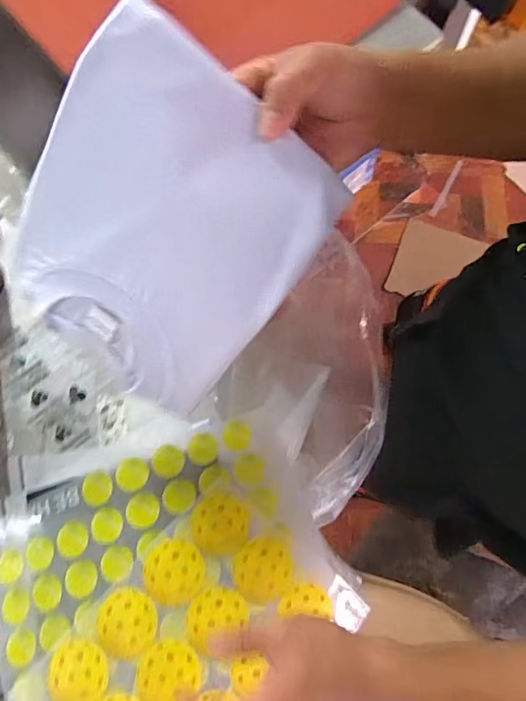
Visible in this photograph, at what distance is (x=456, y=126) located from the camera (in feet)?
1.145

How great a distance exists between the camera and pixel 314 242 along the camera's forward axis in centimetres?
32.3

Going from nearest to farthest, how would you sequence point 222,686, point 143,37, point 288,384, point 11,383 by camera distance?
point 143,37 < point 222,686 < point 11,383 < point 288,384

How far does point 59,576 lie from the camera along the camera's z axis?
508 mm

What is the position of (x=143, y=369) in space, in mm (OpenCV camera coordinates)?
(-95, 14, 388)

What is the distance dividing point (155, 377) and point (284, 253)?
0.145 meters

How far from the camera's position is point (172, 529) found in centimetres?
50.5

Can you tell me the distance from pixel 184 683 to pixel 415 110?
0.533 m

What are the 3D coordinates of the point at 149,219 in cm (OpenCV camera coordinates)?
(-7.6, -8.9, 32.7)

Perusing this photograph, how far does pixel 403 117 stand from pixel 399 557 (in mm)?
1193

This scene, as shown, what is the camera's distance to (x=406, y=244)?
143.7cm

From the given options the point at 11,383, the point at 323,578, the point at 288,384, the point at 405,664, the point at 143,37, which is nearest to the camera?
the point at 143,37

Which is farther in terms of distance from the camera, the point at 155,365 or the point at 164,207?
the point at 155,365

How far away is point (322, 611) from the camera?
0.498 metres

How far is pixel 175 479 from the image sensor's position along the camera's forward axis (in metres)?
0.524

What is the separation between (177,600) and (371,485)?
12.70 inches

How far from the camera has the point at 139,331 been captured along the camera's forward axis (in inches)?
14.53

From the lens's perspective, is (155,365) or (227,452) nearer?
(155,365)

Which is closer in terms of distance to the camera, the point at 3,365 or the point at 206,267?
the point at 206,267

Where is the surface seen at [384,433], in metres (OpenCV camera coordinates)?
(0.174, 0.117, 0.685)

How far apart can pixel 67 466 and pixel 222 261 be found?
1.184ft

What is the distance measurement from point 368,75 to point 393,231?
3.905ft

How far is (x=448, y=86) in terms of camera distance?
0.338 metres
